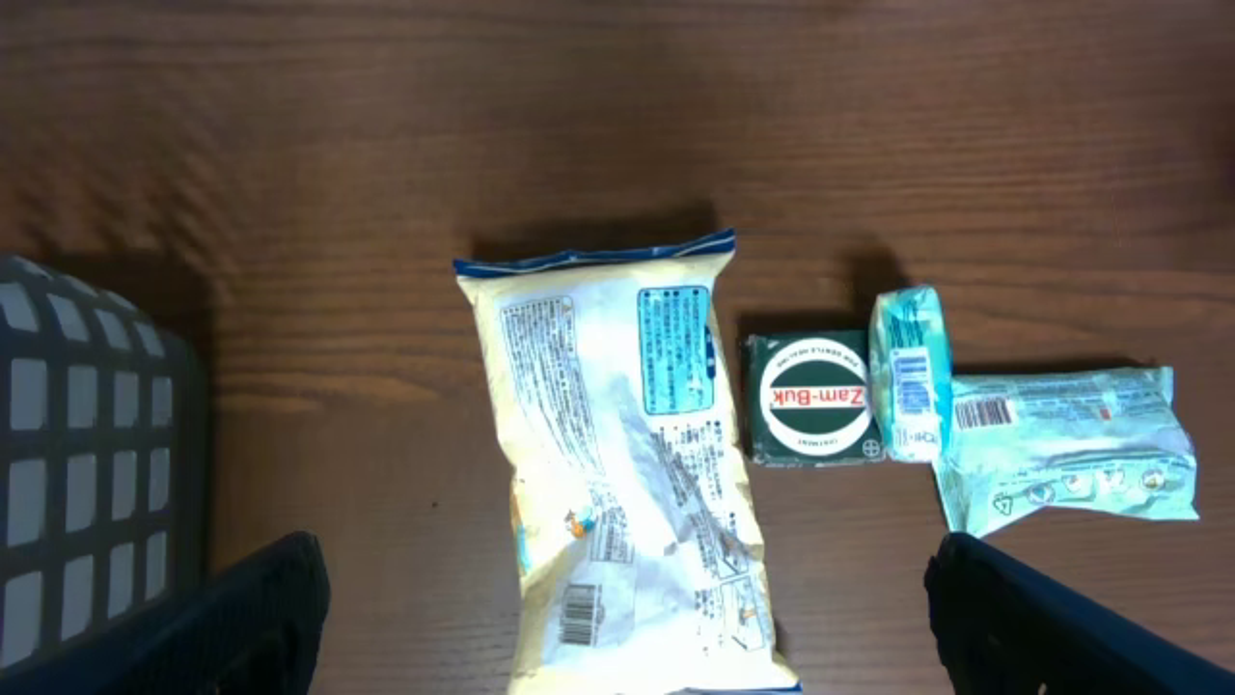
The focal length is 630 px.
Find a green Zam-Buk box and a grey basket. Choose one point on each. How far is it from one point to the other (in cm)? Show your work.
Green Zam-Buk box: at (807, 392), depth ≈ 29.7 cm
Grey basket: at (101, 375), depth ≈ 23.3 cm
Gap across the image ≈ 28.4 cm
Depth gap = 29.7 - 23.3 = 6.4 cm
Distance = √(gap across the image² + depth gap²) = √(28.4² + 6.4²) = 29.1 cm
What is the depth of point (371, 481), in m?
0.319
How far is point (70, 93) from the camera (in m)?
0.342
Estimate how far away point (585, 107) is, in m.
0.340
